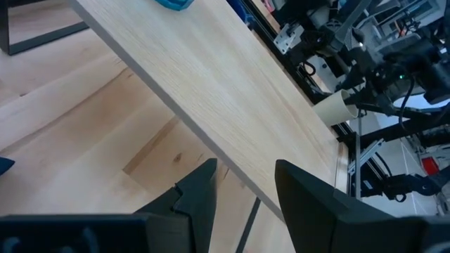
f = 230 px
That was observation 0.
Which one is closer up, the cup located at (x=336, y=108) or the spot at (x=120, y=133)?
spot at (x=120, y=133)

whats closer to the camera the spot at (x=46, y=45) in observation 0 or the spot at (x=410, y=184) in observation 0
spot at (x=46, y=45) in observation 0

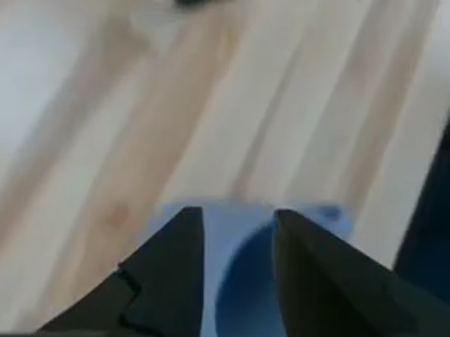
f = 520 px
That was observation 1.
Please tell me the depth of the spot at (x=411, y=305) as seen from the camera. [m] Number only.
0.068

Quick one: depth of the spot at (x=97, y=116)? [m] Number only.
0.289

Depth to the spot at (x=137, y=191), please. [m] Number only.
0.308

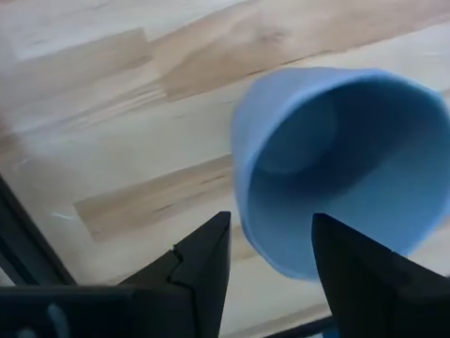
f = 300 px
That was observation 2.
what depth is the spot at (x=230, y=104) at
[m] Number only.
0.196

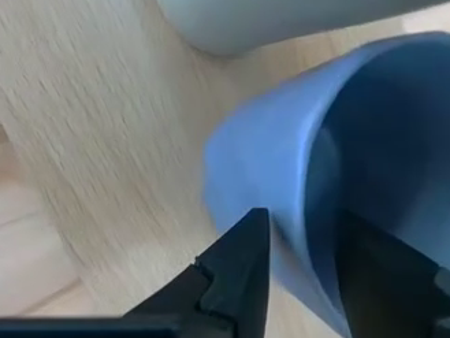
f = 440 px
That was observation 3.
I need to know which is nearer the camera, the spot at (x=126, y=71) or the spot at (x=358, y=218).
spot at (x=358, y=218)

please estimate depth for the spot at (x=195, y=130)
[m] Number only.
0.191

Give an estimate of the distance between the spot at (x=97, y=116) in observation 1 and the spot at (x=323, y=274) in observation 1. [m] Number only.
0.234

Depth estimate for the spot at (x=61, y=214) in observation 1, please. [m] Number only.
0.283

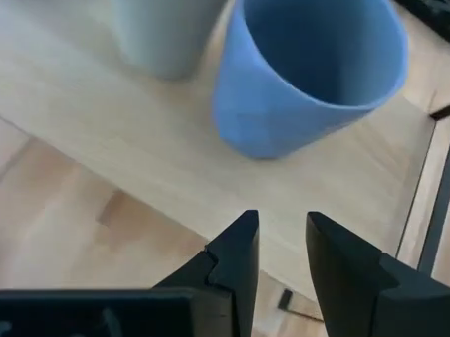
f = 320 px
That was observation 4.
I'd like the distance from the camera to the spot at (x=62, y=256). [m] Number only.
0.310

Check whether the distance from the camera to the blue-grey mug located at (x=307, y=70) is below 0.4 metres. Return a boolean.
true

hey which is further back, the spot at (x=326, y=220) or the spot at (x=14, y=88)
spot at (x=14, y=88)

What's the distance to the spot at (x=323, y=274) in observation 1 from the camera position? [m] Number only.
0.076

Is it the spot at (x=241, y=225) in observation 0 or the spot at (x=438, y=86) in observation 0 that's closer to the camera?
spot at (x=241, y=225) in observation 0

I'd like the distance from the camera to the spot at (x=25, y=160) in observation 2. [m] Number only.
0.200

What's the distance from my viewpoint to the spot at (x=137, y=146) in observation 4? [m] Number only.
0.206

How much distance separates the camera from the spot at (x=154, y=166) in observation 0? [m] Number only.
0.316

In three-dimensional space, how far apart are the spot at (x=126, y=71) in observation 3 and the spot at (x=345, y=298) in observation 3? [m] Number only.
0.126

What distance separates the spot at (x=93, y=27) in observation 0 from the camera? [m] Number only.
0.177

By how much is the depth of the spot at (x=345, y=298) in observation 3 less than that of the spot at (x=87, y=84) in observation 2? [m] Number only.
0.089

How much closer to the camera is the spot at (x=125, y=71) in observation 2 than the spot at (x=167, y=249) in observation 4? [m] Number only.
0.151

